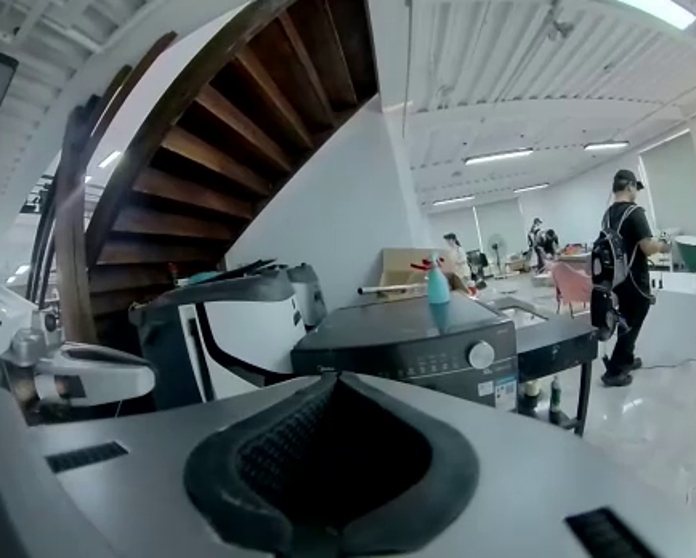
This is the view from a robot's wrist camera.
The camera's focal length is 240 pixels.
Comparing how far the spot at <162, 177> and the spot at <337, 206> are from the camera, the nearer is the spot at <162, 177>.
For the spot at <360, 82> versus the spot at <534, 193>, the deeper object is the spot at <534, 193>.
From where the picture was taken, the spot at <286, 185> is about 2.0 m away.
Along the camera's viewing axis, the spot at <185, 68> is 0.8 m out.
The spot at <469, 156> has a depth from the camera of 3.7 m.
